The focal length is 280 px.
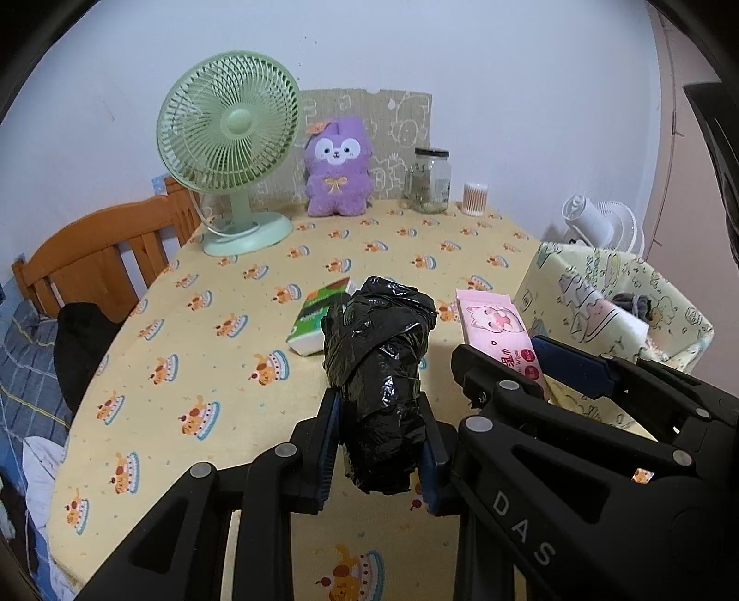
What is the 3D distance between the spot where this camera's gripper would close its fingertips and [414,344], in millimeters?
35

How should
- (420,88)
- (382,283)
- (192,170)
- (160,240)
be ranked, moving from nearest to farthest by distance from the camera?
(382,283) < (192,170) < (420,88) < (160,240)

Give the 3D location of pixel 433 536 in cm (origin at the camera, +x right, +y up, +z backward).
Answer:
(3.6, -12.7, -13.2)

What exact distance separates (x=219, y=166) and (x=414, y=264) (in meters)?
0.31

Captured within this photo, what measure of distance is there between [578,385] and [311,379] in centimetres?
19.5

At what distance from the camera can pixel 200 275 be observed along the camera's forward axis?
0.38 metres

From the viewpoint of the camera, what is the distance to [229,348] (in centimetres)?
25.7

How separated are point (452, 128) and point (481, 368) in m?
0.69

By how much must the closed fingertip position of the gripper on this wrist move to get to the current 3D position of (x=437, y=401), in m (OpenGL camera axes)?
(0.051, -0.026, -0.084)

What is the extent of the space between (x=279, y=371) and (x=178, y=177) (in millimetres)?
304

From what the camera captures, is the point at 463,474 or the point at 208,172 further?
the point at 208,172

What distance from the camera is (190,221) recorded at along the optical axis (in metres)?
0.55

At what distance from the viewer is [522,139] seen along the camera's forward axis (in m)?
0.59

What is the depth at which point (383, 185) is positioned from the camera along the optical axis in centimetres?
63.8

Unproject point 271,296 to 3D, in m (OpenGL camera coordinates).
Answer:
(-0.122, 0.033, -0.328)

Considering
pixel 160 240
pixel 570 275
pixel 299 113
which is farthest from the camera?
pixel 160 240

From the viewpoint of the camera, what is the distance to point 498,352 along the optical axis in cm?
13.7

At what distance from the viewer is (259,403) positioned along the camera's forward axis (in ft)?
0.69

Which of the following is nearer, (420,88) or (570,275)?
(570,275)

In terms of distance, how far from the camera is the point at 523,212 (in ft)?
2.41

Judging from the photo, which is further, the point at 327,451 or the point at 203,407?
the point at 203,407

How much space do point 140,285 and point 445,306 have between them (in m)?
0.83

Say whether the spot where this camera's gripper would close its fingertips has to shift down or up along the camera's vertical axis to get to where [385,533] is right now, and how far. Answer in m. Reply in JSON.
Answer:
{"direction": "down", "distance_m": 0.090}

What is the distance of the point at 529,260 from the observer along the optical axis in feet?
1.37

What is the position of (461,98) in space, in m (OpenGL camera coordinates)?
(0.218, 0.552, -0.511)

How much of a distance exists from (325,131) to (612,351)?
23.96 inches

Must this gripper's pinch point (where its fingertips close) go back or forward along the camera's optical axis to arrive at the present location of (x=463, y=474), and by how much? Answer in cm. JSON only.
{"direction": "back", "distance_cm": 7.1}
